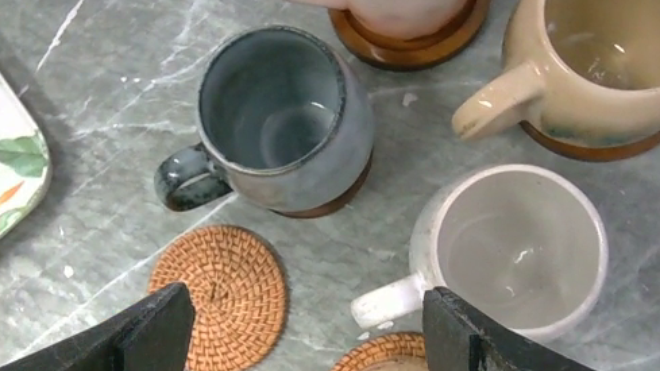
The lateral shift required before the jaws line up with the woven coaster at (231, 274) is 0.061 metres left.
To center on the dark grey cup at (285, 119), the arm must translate left.
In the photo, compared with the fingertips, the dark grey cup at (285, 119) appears higher.
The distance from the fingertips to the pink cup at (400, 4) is 0.205 metres.
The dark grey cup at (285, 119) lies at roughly 0.350 metres from the camera.
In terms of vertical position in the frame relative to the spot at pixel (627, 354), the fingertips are further up.
